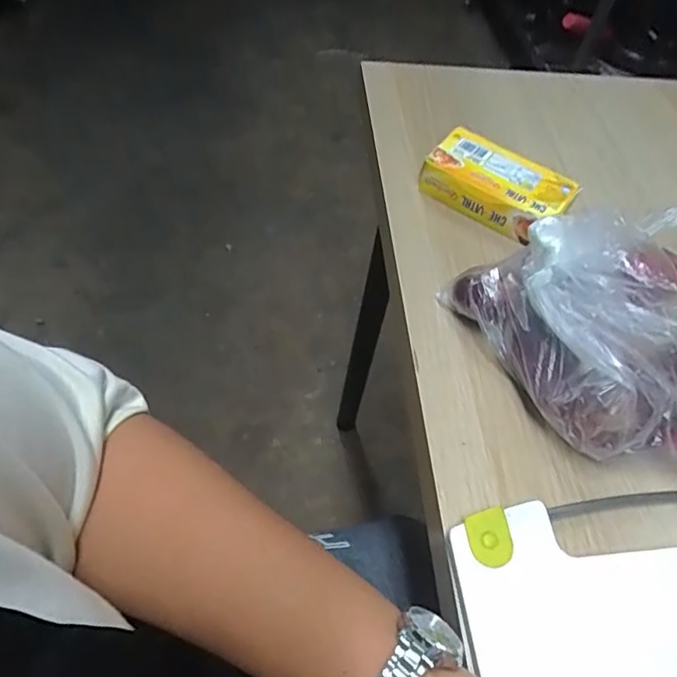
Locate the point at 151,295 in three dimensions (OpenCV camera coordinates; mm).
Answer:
(-455, -105, 1322)

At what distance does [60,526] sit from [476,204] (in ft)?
1.180

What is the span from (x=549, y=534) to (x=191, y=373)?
980 millimetres

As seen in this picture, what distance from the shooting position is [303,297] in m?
1.353

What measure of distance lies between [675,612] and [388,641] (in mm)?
164

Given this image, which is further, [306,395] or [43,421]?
[306,395]

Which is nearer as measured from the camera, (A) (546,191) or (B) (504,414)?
(B) (504,414)

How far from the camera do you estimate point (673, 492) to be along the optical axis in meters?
0.325

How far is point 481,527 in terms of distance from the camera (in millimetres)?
294

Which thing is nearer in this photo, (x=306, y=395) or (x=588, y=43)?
(x=306, y=395)

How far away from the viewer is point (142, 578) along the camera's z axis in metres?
0.251

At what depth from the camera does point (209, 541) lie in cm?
26.2

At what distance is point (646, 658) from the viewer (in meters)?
0.269

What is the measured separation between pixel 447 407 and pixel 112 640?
0.722 feet

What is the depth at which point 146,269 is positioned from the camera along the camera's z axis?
4.254 feet

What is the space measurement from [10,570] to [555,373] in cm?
28.4

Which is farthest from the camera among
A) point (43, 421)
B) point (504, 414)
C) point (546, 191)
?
point (546, 191)

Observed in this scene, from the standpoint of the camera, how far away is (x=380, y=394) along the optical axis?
1116 mm

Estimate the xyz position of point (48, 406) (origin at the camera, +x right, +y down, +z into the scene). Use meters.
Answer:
(-0.132, 0.031, 0.247)

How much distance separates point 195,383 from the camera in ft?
3.825

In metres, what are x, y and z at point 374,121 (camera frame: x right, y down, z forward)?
(0.034, -0.205, 0.513)

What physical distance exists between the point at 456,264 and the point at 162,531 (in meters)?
0.275

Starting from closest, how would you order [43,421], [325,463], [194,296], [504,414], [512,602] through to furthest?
[43,421]
[512,602]
[504,414]
[325,463]
[194,296]
